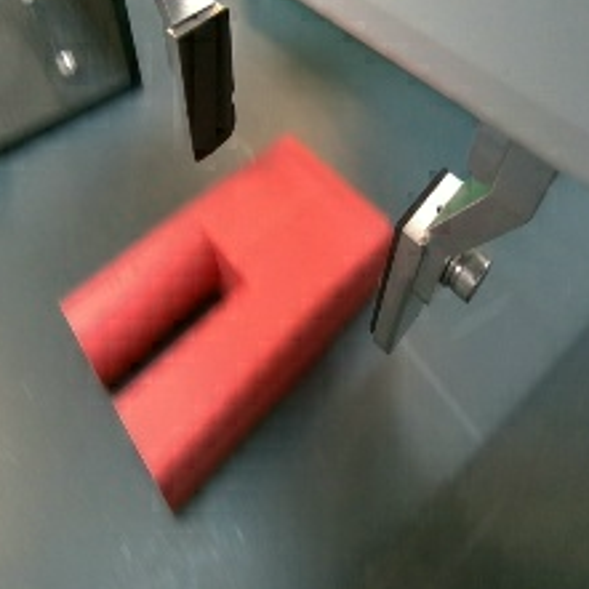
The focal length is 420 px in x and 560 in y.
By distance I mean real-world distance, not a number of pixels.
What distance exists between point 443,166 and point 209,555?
0.536ft

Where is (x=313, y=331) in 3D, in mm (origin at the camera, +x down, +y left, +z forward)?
(9, -6, 136)

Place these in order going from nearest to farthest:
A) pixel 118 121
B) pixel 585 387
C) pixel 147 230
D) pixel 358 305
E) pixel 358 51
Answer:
pixel 585 387, pixel 358 305, pixel 147 230, pixel 118 121, pixel 358 51

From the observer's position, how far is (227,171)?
196 millimetres

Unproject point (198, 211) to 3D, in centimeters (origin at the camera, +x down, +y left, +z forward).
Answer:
(-2.2, 3.5, 14.9)

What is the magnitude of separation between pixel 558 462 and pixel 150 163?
18.1 cm

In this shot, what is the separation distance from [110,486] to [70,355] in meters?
0.043

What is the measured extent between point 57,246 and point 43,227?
12mm

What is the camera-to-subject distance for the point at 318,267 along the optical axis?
14.0cm

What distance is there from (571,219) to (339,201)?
11.0cm

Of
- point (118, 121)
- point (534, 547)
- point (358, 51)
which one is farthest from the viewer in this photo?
point (358, 51)

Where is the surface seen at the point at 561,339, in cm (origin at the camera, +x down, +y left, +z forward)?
(1.3, -9.9, 15.9)

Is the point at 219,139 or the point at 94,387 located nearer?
the point at 94,387

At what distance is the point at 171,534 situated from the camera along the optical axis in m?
0.121

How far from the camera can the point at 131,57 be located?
213 mm

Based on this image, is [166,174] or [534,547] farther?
[166,174]

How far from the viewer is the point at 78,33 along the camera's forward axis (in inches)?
9.31

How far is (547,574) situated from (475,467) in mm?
35

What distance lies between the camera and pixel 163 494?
11.2 cm

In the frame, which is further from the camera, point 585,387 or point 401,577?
point 585,387

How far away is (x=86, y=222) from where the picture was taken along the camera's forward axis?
17.8cm

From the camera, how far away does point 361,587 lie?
4.27 inches

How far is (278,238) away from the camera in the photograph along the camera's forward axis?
14.5cm
